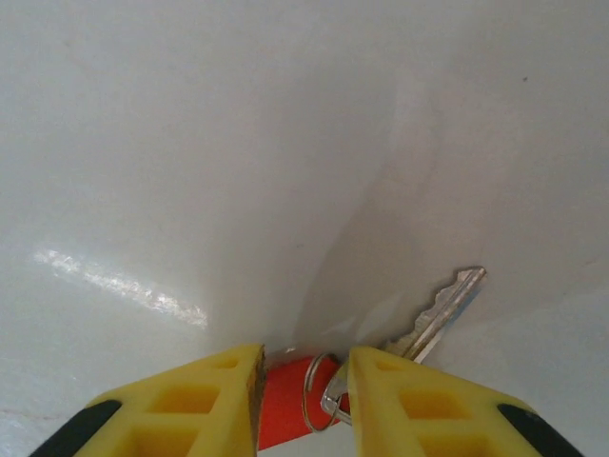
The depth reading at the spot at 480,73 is 3.1 inches.
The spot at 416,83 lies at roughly 3.1 inches from the camera.
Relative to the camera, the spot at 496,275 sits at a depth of 3.5 inches.
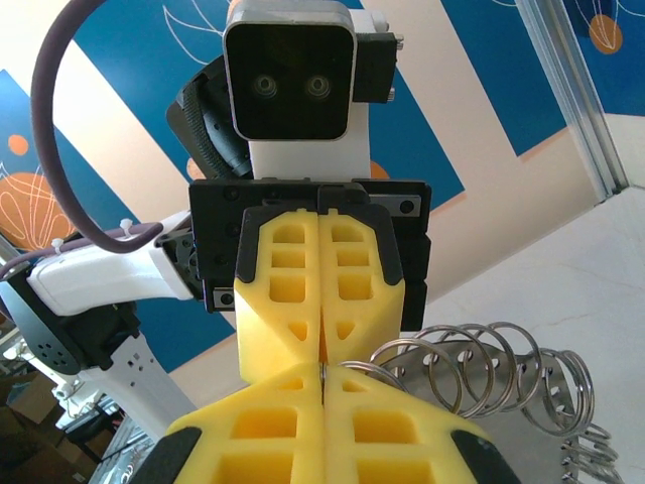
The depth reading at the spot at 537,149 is 28.2 inches.
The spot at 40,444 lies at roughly 94.4 inches from the camera.
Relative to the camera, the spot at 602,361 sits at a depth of 18.1 inches.
